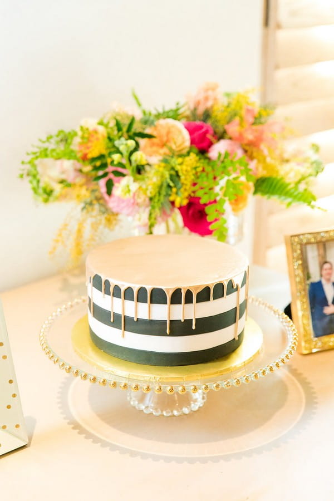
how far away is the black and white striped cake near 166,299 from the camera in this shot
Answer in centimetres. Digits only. 103.1
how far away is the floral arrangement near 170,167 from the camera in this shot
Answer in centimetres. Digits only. 131.0
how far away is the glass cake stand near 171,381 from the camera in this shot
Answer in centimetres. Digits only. 103.8
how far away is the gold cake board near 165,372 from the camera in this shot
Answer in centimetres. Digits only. 104.9
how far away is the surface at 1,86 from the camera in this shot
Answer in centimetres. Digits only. 140.1
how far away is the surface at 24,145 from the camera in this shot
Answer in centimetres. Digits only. 146.1
